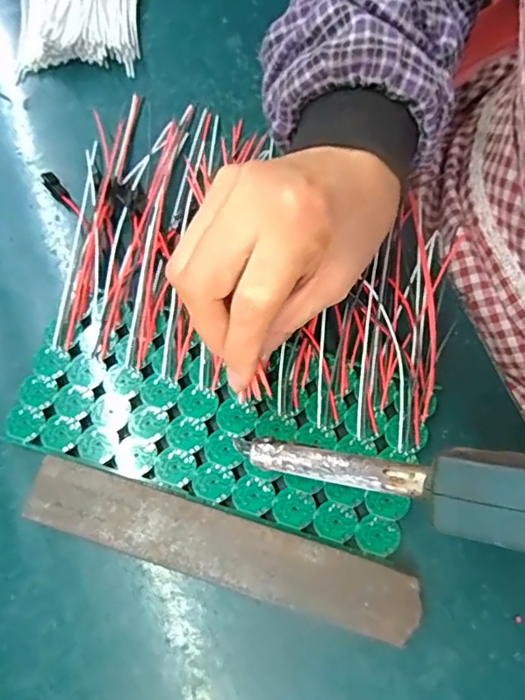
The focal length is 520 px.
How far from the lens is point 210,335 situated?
9.67 inches

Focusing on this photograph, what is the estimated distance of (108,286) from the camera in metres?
0.308

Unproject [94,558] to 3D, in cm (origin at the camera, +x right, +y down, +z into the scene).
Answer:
(-8.7, 10.9, 26.0)

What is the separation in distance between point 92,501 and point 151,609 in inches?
2.45

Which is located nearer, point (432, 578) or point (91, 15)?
point (432, 578)

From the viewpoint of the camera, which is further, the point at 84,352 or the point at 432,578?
the point at 84,352

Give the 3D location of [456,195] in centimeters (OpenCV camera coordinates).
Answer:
(13.1, -10.1, 36.0)

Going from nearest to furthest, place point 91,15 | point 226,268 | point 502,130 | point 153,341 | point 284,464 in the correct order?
1. point 284,464
2. point 226,268
3. point 153,341
4. point 502,130
5. point 91,15

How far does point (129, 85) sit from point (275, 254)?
0.745ft

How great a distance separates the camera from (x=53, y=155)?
1.181 ft

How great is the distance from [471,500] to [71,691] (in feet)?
0.701

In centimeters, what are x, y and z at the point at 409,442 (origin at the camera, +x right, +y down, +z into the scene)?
(7.7, 4.9, 26.0)

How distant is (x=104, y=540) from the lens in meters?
0.249

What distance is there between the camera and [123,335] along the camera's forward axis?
11.88 inches

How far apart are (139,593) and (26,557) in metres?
0.062

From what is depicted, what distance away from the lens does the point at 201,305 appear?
23.8cm

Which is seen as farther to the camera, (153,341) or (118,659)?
(153,341)

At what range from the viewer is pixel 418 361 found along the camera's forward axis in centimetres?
27.1

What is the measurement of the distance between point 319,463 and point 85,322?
0.171 m

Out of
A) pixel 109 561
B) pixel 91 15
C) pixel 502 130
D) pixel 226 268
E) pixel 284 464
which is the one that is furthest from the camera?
pixel 91 15

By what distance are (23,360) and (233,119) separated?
0.651 ft

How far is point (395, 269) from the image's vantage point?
0.957ft

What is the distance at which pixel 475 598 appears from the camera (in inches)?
9.22
